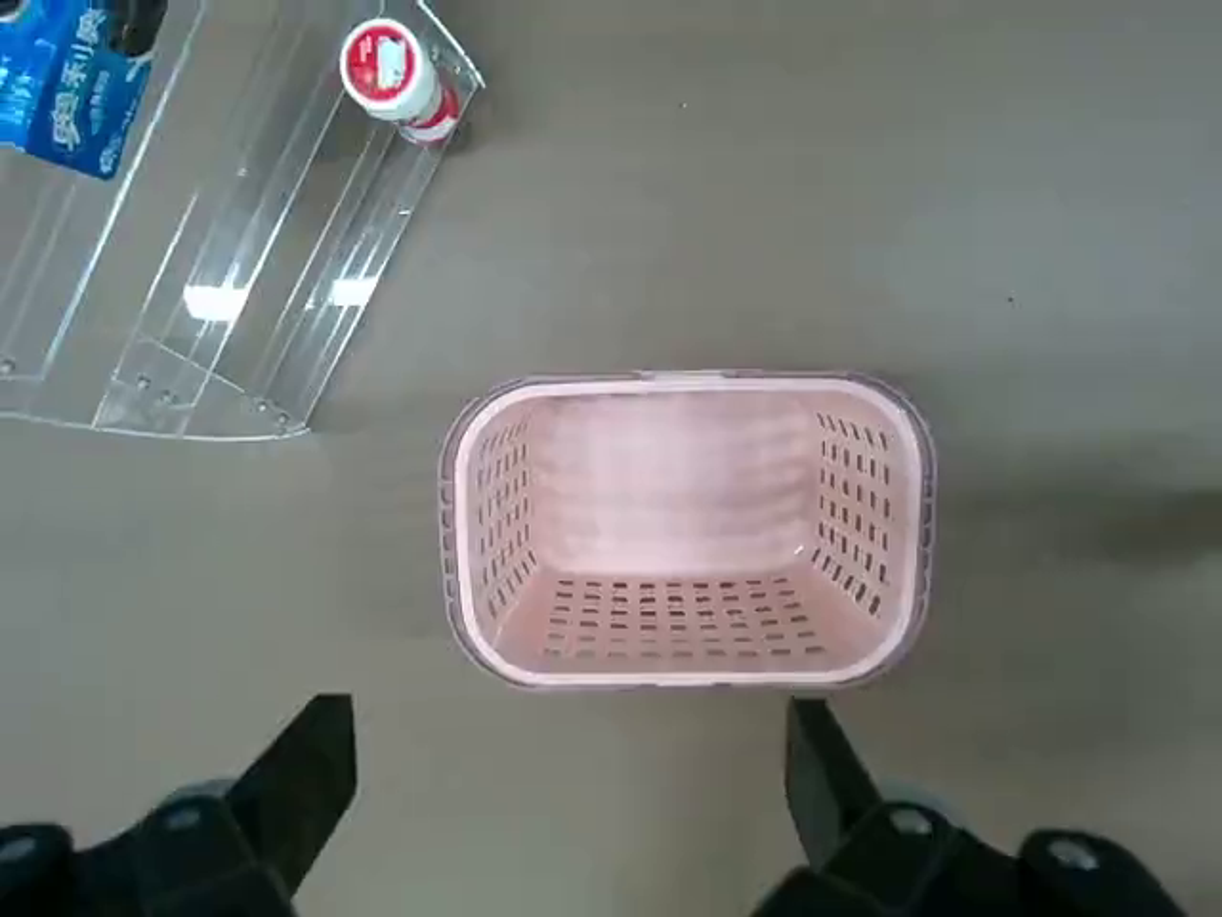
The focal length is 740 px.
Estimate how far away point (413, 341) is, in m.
0.609
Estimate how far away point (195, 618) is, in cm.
65.6
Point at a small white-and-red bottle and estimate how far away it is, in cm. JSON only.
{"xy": [396, 79], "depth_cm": 46.3}
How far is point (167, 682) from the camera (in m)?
0.667
